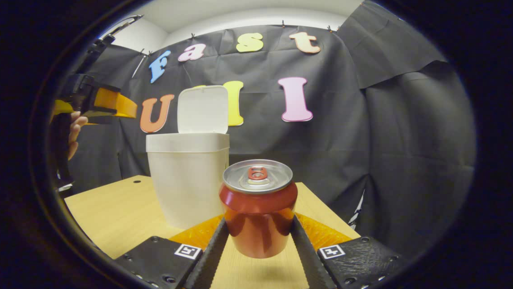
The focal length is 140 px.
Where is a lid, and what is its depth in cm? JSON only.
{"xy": [254, 177], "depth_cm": 10.9}
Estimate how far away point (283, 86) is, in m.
0.711
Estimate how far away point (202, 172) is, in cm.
29.0
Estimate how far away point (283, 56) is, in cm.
71.8
